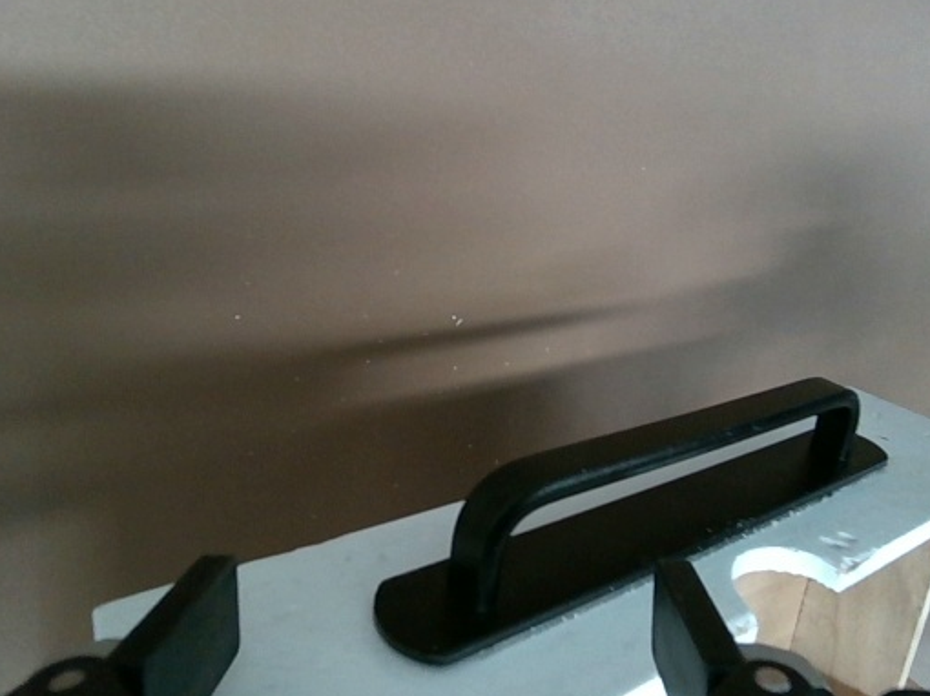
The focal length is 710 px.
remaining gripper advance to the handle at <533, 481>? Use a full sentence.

Counting only the direction the gripper points, the handle at <533, 481> is ahead of the jaw tips by 0.9 inches.

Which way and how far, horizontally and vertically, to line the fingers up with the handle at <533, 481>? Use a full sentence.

For a straight-on approach to the handle at <533, 481>, shift the end effector 0.8 inches to the right and 0.5 inches up.

